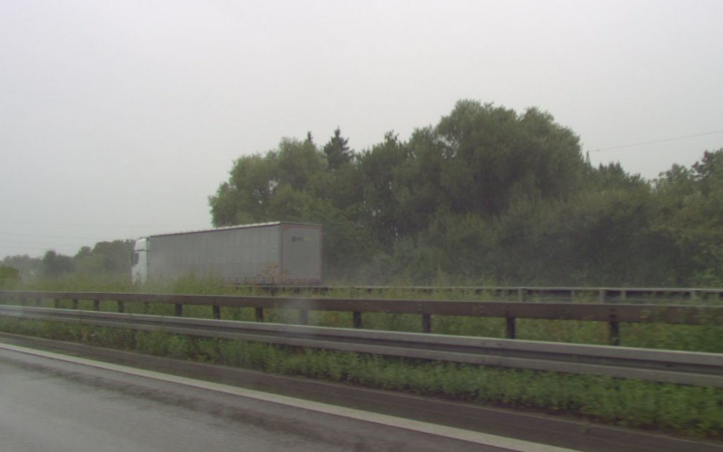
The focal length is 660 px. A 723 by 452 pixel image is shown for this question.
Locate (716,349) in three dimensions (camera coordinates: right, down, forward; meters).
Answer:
(3.33, 1.11, 5.82)

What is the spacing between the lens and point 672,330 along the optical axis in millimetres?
6015

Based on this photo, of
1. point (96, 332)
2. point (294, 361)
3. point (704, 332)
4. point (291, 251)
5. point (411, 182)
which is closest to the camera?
point (704, 332)

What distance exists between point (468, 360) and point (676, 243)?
82.4 ft

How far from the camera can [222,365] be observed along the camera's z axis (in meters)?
11.3

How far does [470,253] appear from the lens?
1464 inches

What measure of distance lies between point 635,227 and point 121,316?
77.6ft

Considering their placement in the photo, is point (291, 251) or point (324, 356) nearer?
point (324, 356)

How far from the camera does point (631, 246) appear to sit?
2968 cm

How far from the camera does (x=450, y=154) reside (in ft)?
162

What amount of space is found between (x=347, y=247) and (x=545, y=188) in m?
21.2

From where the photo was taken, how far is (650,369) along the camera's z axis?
5.95m

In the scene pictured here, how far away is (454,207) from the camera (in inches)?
1979

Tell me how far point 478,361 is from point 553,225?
27.2m

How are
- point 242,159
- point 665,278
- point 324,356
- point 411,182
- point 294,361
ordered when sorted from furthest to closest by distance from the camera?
point 242,159 > point 411,182 > point 665,278 > point 294,361 > point 324,356

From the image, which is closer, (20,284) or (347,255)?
(20,284)

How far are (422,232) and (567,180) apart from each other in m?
11.7

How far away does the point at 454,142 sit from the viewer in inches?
2015

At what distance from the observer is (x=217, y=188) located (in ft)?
219

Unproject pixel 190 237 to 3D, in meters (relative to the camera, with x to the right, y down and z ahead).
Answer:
(-9.58, 0.68, 38.19)

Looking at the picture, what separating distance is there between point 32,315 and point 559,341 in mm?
15517

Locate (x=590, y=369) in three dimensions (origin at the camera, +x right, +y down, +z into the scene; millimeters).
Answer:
(2317, 1406, 6387)

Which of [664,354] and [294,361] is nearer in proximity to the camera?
[664,354]
